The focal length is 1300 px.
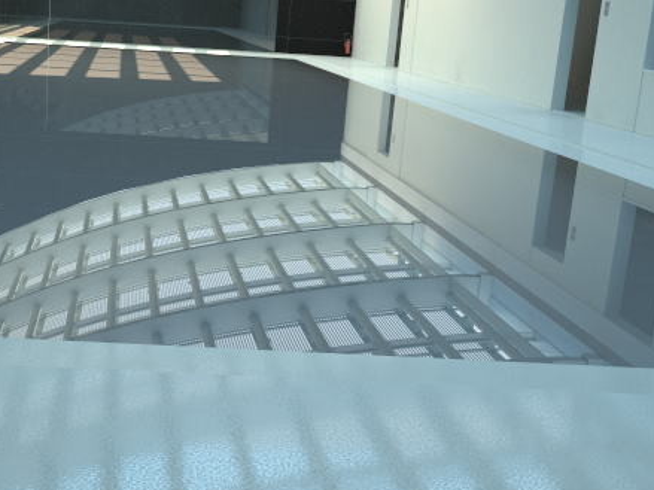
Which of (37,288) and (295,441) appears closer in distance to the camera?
(295,441)

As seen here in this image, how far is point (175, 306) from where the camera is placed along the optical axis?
21.1 feet

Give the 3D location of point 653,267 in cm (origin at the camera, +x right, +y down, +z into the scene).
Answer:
(208, 16, 869)

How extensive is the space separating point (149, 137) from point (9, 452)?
10559 mm

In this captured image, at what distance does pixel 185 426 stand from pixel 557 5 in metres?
20.0

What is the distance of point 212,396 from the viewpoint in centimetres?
482

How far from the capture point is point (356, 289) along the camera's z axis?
721 centimetres

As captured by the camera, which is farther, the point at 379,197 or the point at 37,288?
the point at 379,197

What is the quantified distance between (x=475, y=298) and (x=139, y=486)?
12.1 ft

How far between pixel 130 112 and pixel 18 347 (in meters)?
12.3

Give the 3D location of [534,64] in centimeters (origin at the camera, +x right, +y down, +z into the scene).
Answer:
(366, -317, 2440)

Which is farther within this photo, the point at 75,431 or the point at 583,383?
the point at 583,383

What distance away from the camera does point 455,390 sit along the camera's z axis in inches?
205

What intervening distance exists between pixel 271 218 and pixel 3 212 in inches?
75.9

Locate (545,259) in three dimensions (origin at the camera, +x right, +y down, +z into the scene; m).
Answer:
(1.40, 0.11, 8.64)

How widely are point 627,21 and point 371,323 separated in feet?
48.6

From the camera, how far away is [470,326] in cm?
655

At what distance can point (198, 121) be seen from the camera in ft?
55.2

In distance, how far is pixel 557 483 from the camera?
13.9 ft

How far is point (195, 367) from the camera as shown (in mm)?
5297

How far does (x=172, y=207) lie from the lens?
31.4 ft

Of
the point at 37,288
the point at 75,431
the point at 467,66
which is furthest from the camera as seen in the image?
the point at 467,66

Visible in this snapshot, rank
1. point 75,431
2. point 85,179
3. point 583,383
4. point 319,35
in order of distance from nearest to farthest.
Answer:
point 75,431
point 583,383
point 85,179
point 319,35
